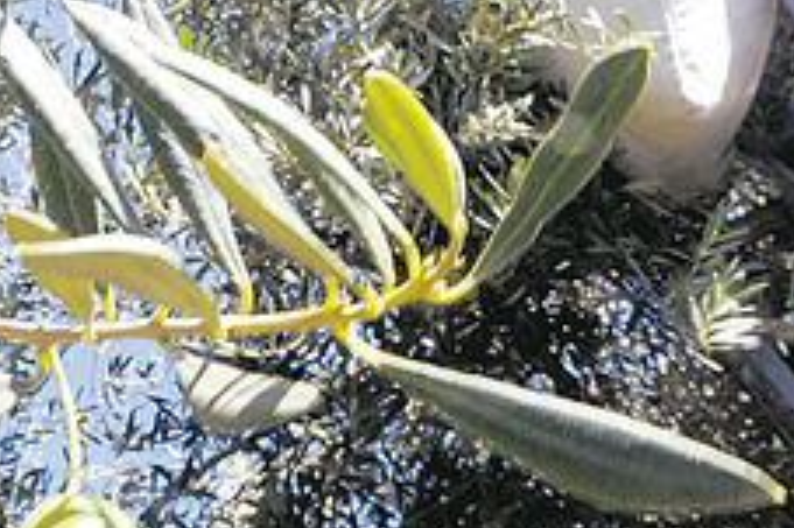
1. Tell me the distance from the viewpoint to the narrow silver-green leaf at (585, 445).
The range from the camera to the narrow silver-green leaf at (585, 445) is 12.7 in.
2. What depth does the camera see the spot at pixel (571, 148) at?
The image puts the spot at pixel (571, 148) at a depth of 13.0 in.
3. Estimate the distance that separates the spot at pixel (571, 148) and the narrow silver-green leaf at (585, 445).
The segment joining the spot at pixel (571, 148) and the narrow silver-green leaf at (585, 445) has a length of 1.7 in.
